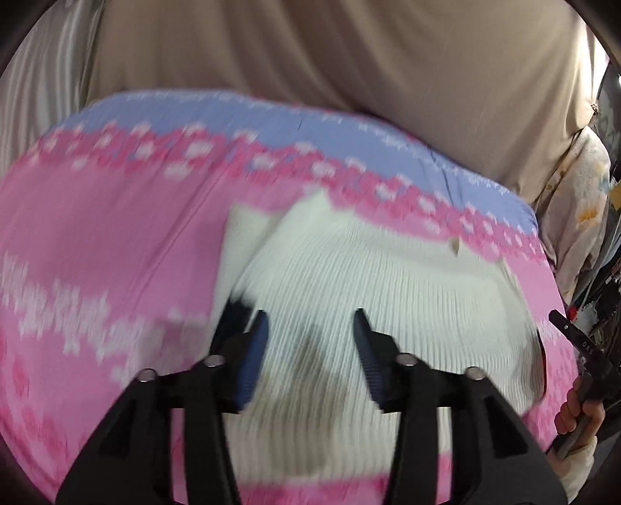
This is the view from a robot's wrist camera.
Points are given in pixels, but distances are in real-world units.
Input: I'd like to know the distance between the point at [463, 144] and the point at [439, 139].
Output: 7.9 cm
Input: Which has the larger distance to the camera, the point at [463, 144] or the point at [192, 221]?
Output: The point at [463, 144]
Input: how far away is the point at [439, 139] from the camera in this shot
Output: 52.6 cm
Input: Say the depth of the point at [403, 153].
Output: 44.7 cm
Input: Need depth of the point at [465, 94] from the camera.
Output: 39.4 cm
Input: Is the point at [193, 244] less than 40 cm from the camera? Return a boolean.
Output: True
